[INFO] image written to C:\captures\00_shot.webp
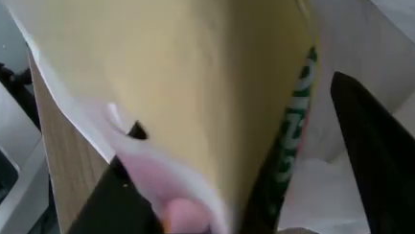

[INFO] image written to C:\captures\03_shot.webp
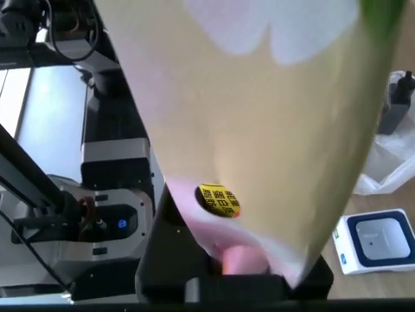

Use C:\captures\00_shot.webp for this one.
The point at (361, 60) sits nineteen centimetres from the camera.
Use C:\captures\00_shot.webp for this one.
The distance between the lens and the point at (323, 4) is nineteen centimetres.
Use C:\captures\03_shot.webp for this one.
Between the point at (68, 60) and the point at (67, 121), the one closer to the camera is the point at (68, 60).
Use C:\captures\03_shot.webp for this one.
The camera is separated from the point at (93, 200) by fifty centimetres.
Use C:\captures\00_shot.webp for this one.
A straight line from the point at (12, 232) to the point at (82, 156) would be seventy centimetres long.
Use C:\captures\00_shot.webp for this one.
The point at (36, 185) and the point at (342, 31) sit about seventy-eight centimetres from each other.
